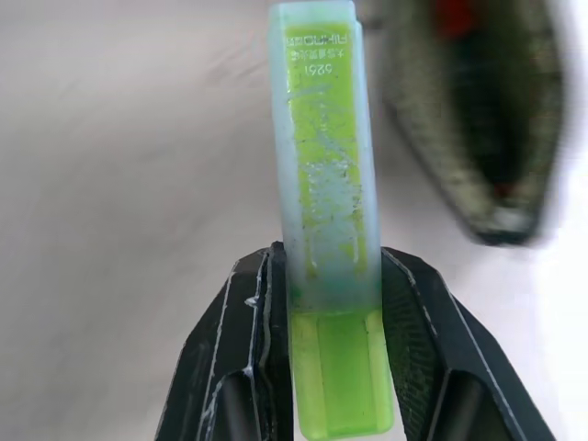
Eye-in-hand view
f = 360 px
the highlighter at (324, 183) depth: 8.3 centimeters
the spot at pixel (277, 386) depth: 6.0 centimeters
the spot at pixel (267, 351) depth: 6.1 centimeters
